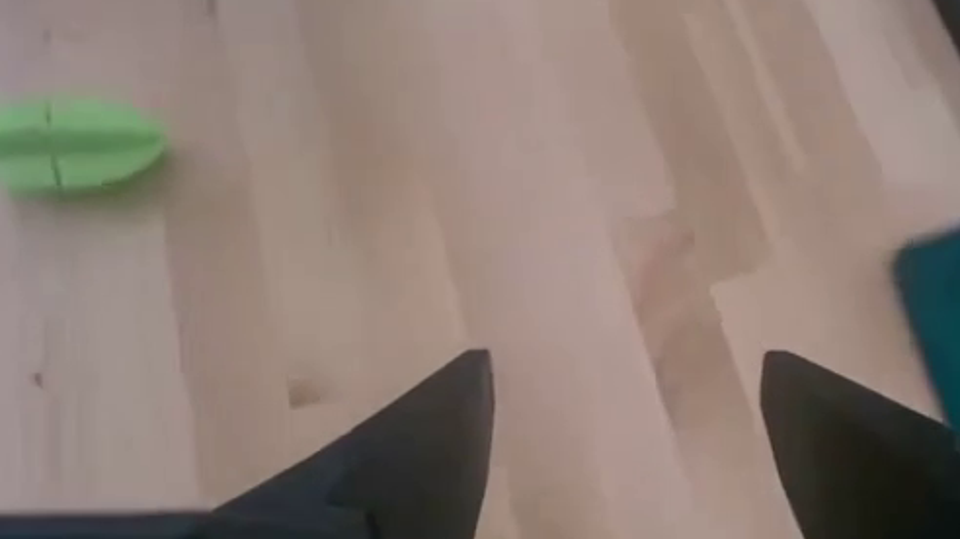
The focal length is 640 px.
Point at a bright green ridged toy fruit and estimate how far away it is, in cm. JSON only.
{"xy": [59, 147], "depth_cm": 30.5}
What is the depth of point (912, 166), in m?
0.417
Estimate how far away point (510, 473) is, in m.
0.327
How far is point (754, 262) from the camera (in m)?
0.382
